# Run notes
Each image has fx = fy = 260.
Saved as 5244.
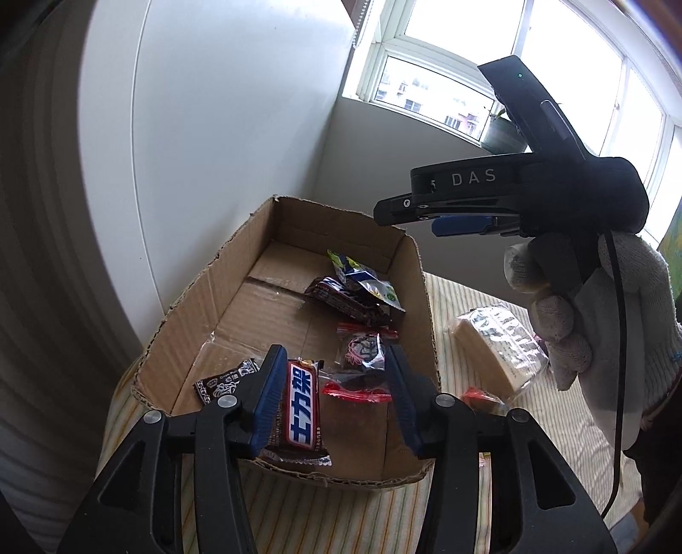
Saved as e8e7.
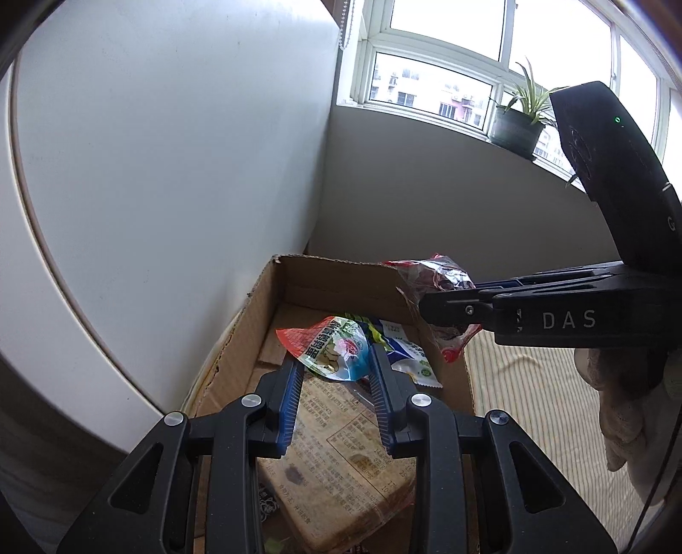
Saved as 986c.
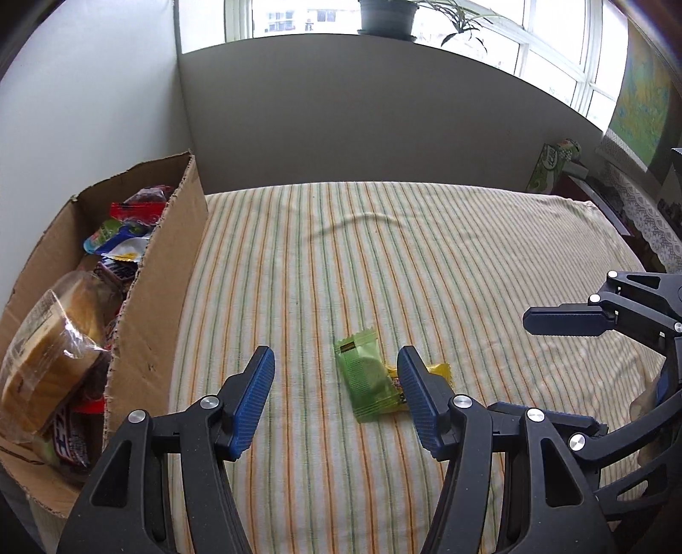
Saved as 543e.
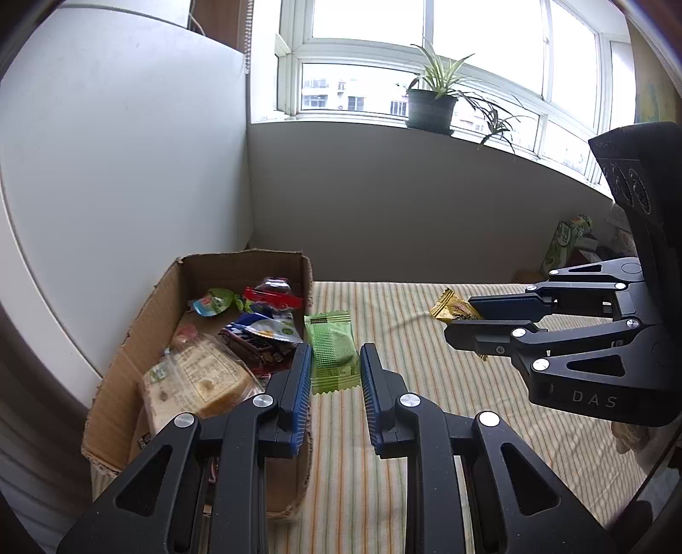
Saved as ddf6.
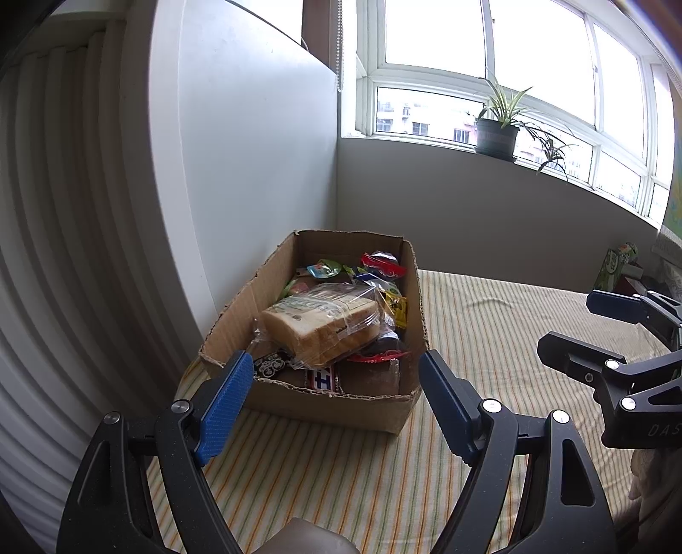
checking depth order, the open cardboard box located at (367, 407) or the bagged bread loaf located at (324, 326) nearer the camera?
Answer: The open cardboard box.
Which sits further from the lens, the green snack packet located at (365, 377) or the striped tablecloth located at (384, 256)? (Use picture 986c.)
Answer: The striped tablecloth.
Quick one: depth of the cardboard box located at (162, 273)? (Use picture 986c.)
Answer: ~121mm.
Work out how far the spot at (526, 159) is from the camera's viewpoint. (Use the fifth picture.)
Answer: ~1132mm.
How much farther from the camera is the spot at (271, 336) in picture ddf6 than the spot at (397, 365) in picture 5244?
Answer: 148mm.
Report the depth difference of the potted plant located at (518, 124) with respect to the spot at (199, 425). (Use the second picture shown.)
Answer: ~381mm.
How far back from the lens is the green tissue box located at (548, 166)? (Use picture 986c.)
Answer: ~614mm.
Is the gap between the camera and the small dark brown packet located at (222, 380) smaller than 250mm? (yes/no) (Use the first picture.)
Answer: Yes.
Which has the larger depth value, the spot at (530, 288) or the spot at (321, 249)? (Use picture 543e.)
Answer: The spot at (321, 249).
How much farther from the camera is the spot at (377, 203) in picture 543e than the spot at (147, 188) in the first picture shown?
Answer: 579mm.
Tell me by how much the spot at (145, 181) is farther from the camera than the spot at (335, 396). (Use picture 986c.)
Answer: ~54mm.
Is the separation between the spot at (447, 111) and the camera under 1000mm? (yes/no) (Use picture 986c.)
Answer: Yes.
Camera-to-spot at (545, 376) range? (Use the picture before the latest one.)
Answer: ~70mm.
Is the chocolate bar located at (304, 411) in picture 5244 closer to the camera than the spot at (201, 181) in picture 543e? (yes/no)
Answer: Yes.
